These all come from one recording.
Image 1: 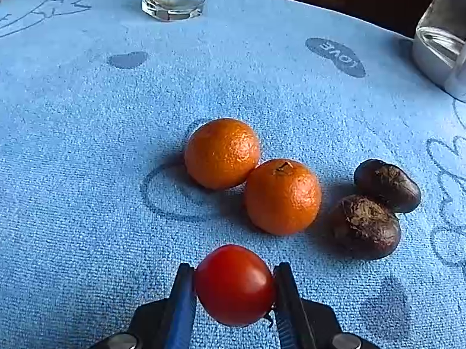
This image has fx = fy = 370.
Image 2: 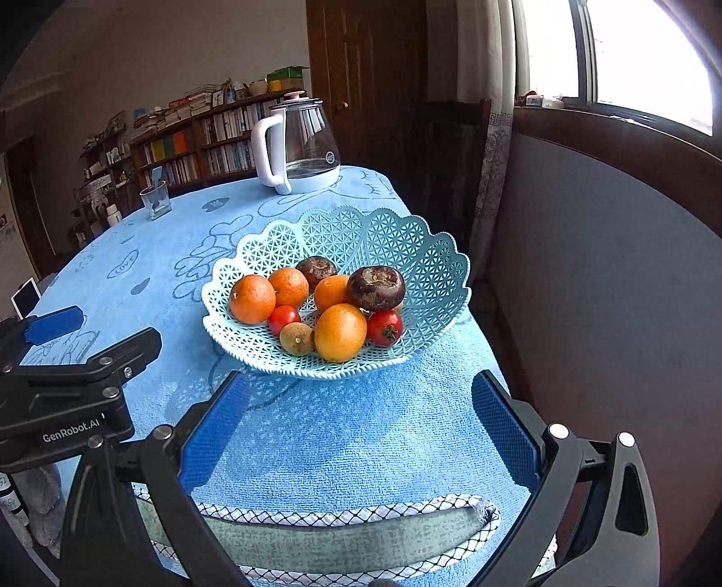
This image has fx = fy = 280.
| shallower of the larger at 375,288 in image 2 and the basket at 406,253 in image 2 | The larger. |
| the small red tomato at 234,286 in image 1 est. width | 1.1 inches. |
